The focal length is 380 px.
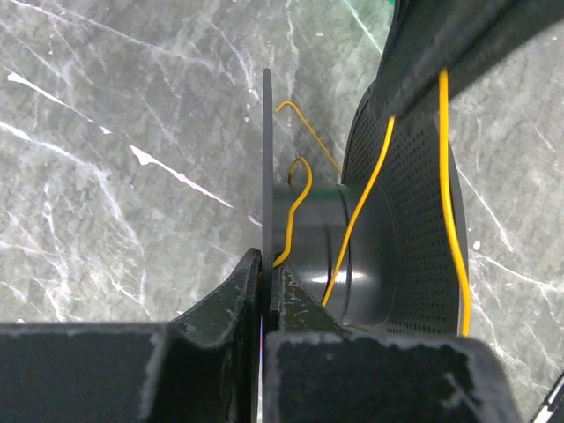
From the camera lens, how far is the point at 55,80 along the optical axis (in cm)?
31.3

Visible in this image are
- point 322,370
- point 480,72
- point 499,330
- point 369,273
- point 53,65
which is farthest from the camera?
point 499,330

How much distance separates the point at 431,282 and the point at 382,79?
0.261 feet

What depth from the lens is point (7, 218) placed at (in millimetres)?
318

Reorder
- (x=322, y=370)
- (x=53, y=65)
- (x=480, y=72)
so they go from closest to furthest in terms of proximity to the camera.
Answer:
(x=322, y=370) < (x=480, y=72) < (x=53, y=65)

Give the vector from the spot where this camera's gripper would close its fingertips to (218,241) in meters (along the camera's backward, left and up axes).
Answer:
(-0.175, 0.049, -0.007)

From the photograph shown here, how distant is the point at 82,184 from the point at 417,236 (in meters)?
0.28

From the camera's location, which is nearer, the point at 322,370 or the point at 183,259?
the point at 322,370

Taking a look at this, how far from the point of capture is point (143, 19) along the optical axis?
1.025 ft

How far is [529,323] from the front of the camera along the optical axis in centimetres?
33.7

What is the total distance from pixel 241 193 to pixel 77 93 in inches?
6.18

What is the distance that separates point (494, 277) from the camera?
333mm

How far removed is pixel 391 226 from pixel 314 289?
48 mm

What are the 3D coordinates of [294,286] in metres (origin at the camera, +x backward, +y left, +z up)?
(-0.104, -0.004, -0.020)

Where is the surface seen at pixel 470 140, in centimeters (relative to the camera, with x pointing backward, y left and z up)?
(-32.6, -16.3, 6.1)

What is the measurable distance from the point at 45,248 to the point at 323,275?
26.1 centimetres

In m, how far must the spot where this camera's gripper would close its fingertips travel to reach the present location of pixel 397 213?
0.07

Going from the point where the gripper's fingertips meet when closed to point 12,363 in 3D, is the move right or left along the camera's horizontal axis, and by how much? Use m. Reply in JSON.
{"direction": "left", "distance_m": 0.019}

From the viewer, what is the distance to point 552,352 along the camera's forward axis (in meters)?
0.34

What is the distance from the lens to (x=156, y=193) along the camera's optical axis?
32.0cm

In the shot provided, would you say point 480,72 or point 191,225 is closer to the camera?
point 480,72

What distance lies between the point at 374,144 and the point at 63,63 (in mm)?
270

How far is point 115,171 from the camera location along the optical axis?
0.32 meters

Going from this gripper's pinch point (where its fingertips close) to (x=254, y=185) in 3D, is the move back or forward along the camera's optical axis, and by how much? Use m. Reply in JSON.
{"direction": "forward", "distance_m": 0.174}

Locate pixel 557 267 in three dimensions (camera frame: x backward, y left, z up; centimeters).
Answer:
(-33.5, -24.7, -5.0)

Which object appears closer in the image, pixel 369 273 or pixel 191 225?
pixel 369 273

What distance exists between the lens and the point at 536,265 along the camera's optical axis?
1.095 ft
